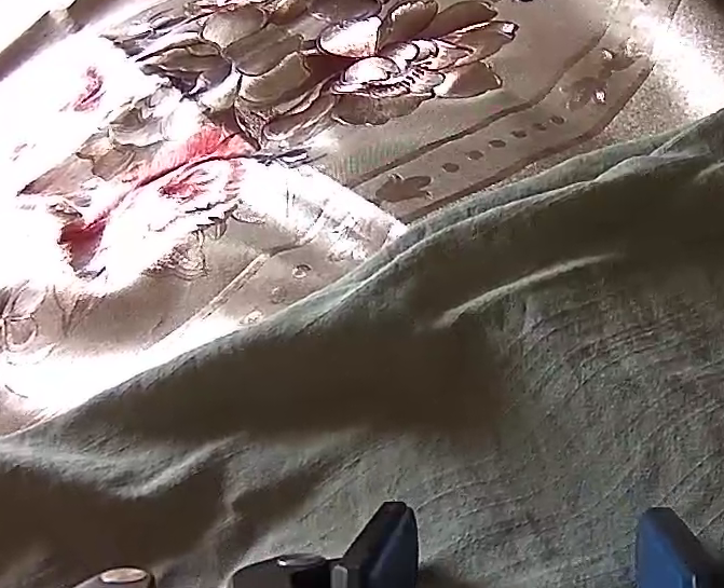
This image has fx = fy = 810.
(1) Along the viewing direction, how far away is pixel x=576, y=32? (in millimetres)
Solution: 320 mm
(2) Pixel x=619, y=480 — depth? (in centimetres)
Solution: 16.4 cm
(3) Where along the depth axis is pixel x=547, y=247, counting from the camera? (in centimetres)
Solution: 21.1 cm
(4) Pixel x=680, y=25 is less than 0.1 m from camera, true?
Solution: no
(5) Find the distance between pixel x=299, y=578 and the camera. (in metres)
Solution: 0.104 m
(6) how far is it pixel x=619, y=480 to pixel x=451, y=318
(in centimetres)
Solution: 6.3 cm
